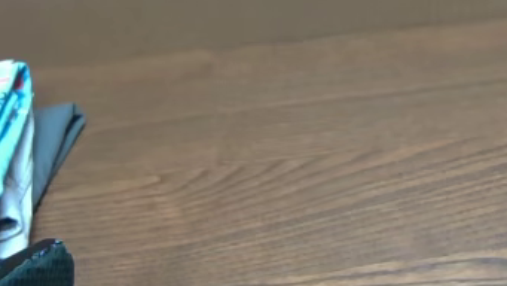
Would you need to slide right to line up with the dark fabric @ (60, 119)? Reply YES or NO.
NO
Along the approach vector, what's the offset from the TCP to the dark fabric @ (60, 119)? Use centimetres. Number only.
31.3
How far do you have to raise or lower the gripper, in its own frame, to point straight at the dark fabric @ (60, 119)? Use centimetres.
13.9 down
